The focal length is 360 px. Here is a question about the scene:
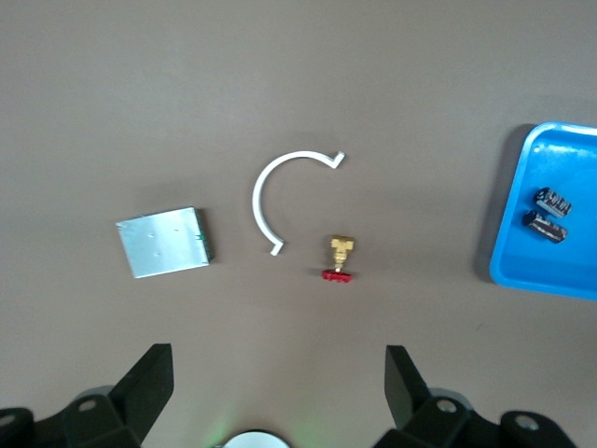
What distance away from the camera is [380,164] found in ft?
1.905

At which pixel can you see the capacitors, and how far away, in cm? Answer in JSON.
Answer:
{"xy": [554, 202], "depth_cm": 55.5}

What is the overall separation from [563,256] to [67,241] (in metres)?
0.853

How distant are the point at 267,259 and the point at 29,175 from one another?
16.78 inches

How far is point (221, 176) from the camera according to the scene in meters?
0.595

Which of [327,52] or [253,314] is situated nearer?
[327,52]

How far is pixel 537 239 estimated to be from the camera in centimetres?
59.7

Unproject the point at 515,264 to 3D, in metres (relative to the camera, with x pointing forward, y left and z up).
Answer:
(0.608, -0.362, -0.062)

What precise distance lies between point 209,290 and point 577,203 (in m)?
0.633

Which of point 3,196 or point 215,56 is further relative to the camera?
point 3,196

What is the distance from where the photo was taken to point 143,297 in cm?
65.0

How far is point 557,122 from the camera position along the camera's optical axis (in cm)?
52.7

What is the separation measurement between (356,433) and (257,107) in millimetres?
628

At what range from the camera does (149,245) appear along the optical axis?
1.925 ft

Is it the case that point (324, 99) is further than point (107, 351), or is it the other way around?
point (107, 351)

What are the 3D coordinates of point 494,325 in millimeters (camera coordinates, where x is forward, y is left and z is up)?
(637, -343, -173)

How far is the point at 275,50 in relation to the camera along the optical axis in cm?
54.8

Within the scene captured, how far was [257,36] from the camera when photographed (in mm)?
545
